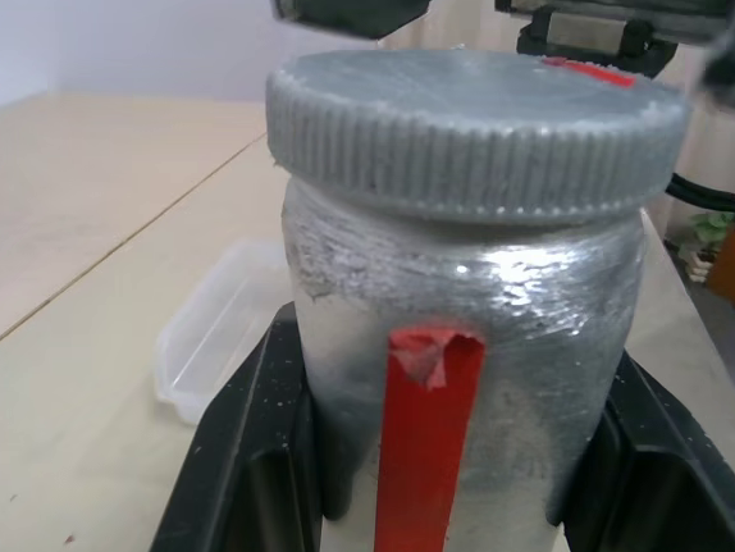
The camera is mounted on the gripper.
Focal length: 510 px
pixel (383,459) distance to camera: 2.4 in.
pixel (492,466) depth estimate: 2.4 in.
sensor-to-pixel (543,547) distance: 2.9 in.
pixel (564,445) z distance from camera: 2.4 in.
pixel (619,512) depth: 2.5 in.
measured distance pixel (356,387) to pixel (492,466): 0.8 in.
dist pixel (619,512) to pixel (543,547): 0.6 in.
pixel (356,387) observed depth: 2.4 in.
